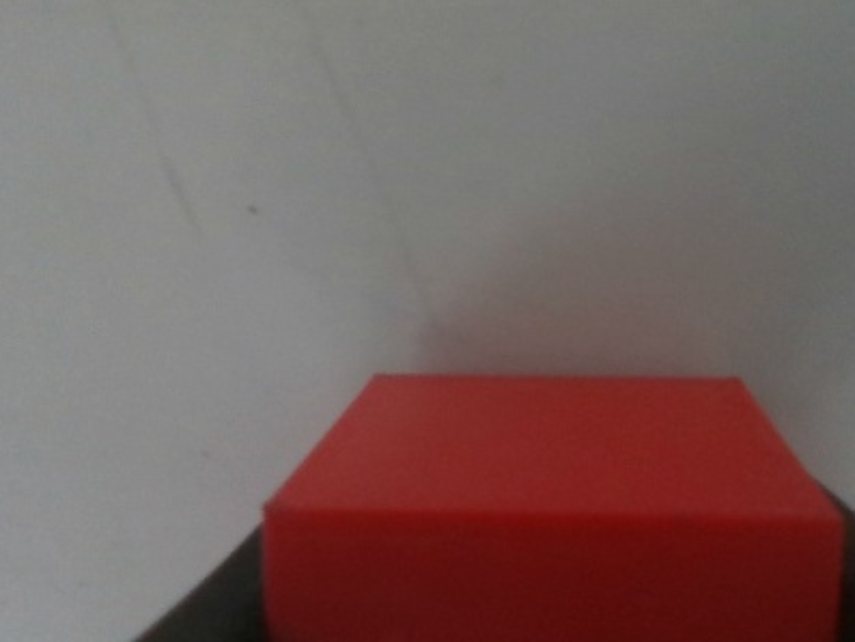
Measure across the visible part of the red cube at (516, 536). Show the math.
Physical size ≈ 5.5 cm
Edges: (263, 536), (843, 536)
Size in the image = 843 - 263 = 580 px
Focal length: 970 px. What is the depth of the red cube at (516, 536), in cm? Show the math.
Distance = focal length * physical size / size in the image = 970 * 5.5 / 580 = 9.2 cm
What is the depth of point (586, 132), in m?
0.137
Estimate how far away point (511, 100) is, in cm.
13.7
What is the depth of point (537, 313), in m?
0.142
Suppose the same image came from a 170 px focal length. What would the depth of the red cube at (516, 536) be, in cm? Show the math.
Distance = focal length * physical size / size in the image = 170 * 5.5 / 580 = 1.6 cm
